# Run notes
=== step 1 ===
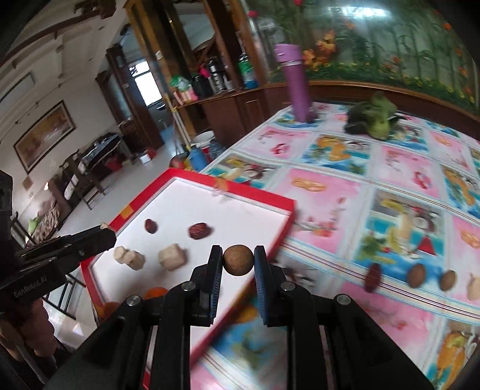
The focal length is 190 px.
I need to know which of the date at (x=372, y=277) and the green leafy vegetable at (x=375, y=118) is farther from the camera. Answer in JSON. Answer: {"answer": "green leafy vegetable"}
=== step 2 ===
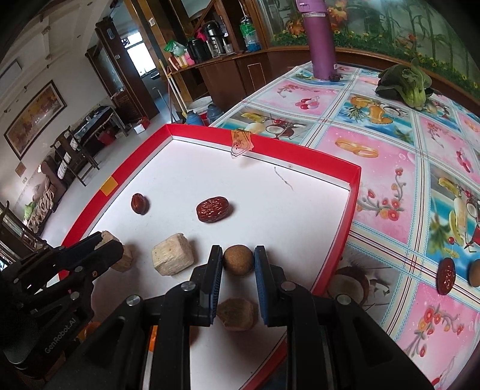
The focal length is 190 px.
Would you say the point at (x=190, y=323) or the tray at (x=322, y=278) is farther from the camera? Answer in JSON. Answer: {"answer": "tray at (x=322, y=278)"}
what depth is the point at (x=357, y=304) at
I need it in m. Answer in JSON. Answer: {"answer_m": 0.058}
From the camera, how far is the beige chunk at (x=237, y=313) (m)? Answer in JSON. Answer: {"answer_m": 0.096}
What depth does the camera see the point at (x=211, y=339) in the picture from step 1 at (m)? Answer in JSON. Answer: {"answer_m": 0.134}
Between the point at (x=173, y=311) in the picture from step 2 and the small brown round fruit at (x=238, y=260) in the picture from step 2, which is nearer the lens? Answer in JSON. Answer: {"answer": "point at (x=173, y=311) in the picture from step 2"}
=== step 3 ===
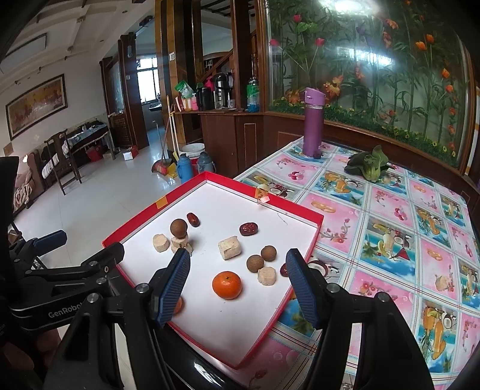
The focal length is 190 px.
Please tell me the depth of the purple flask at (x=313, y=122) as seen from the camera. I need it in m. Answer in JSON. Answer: {"answer_m": 0.497}
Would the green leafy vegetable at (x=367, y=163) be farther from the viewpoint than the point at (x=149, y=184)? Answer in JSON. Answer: {"answer": false}
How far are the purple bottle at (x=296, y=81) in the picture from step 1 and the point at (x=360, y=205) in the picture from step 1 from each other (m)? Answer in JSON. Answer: {"answer_m": 0.352}
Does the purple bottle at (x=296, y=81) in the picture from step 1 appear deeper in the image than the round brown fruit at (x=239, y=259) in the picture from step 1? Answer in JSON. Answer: {"answer": true}
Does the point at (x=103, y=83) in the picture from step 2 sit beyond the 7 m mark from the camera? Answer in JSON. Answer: {"answer": false}
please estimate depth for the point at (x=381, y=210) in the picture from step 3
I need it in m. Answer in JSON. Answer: {"answer_m": 0.322}
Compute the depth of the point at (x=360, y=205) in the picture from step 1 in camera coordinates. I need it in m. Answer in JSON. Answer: {"answer_m": 0.205}
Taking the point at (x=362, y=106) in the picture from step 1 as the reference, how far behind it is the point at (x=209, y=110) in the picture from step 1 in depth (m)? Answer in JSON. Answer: {"answer_m": 1.267}
